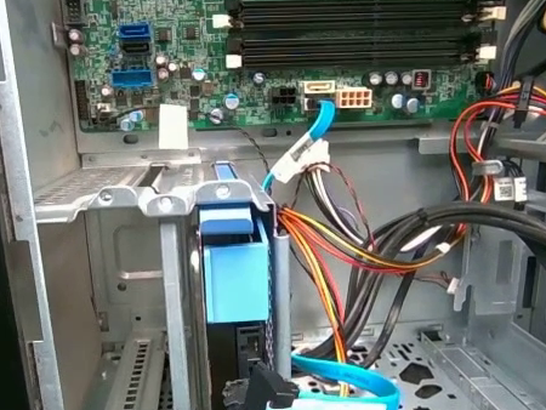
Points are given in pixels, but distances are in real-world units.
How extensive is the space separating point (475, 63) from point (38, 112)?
25.0 cm

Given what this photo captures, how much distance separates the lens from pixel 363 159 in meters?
0.32

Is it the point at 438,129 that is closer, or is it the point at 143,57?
the point at 143,57

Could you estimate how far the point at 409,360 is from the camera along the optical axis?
0.32 m

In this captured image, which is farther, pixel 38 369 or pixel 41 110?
pixel 41 110

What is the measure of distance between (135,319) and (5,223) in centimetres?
20.2

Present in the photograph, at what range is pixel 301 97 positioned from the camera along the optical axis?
0.29m

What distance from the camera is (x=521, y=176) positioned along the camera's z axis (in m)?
0.28

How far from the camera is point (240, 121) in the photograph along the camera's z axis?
290 mm

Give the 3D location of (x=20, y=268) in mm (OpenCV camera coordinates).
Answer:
(-76, 19, 137)

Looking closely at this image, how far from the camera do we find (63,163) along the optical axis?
254 mm

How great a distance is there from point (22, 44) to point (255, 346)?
0.16 meters

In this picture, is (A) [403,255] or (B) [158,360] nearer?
(B) [158,360]

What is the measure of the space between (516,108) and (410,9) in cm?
8.2

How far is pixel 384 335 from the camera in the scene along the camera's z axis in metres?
0.32

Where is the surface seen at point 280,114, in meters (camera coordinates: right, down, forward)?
(0.004, -0.054, 0.292)

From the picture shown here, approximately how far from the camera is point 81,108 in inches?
10.77

